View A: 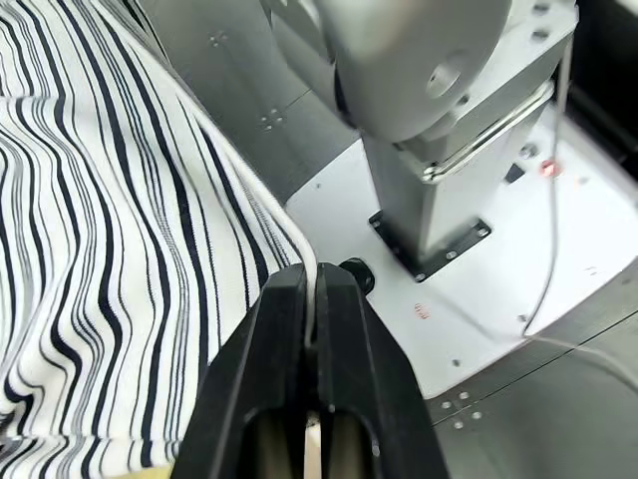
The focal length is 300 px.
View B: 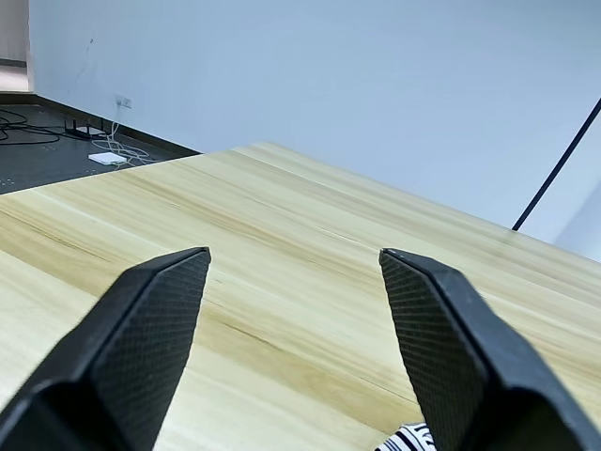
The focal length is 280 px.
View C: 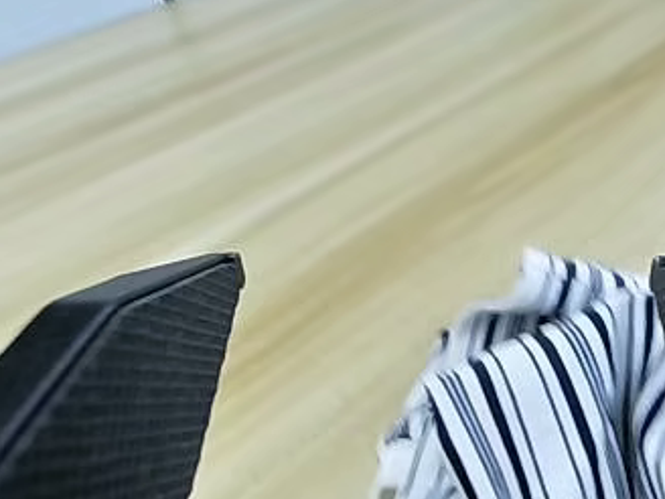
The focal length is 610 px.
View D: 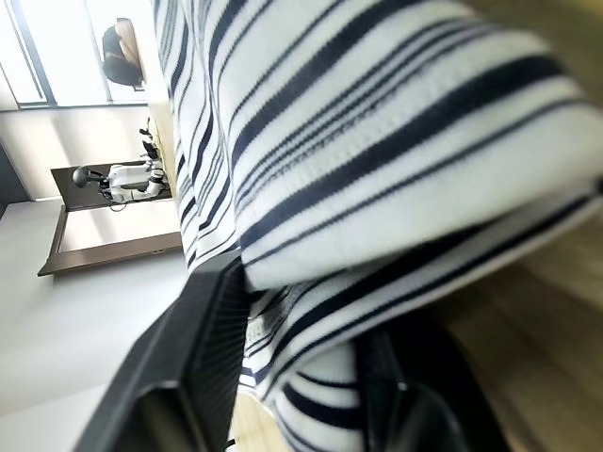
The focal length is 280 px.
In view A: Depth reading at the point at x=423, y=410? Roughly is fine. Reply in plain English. The point at x=423, y=410 lies at roughly 2 inches from the camera.
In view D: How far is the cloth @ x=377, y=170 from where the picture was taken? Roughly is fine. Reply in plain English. The cloth @ x=377, y=170 lies at roughly 2 inches from the camera.
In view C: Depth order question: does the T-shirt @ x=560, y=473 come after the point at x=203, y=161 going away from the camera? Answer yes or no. no
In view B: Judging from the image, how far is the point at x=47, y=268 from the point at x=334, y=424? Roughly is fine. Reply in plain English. From the point at x=47, y=268 to the point at x=334, y=424 it is 10 inches.
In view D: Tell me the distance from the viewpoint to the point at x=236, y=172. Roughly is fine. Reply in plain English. The camera depth at the point at x=236, y=172 is 3 inches.
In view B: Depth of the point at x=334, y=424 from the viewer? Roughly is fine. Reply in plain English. In camera coordinates, the point at x=334, y=424 has a depth of 7 inches.
